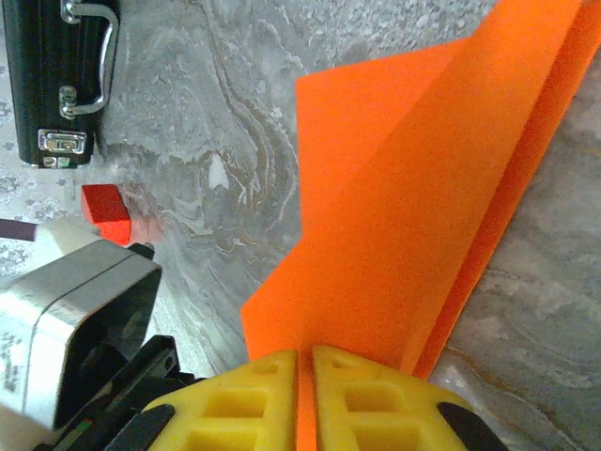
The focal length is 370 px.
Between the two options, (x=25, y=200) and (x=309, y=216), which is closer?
(x=309, y=216)

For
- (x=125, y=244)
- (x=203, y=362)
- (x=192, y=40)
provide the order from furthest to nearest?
(x=125, y=244) → (x=203, y=362) → (x=192, y=40)

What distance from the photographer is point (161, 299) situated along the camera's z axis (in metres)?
0.278

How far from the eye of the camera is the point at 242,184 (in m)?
0.165

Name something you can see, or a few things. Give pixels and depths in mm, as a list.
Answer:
- small red block (105,212): 322 mm
- paper (423,208): 83 mm

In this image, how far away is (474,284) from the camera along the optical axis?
0.084m

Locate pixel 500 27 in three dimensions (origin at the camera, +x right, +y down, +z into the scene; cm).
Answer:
(3.8, -3.8, 6.9)

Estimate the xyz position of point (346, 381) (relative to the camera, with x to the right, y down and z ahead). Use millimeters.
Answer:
(9, 31, 72)

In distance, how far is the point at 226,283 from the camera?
187 mm

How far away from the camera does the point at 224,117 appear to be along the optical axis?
17.2cm

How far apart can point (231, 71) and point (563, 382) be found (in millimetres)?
159

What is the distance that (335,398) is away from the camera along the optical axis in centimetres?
6.6

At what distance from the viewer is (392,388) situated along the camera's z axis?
2.75 inches

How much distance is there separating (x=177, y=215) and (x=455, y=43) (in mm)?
193

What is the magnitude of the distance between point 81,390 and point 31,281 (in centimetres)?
3.6

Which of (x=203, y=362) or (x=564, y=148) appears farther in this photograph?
(x=203, y=362)

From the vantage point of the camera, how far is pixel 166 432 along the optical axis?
0.188 feet

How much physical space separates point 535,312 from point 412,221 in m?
0.031
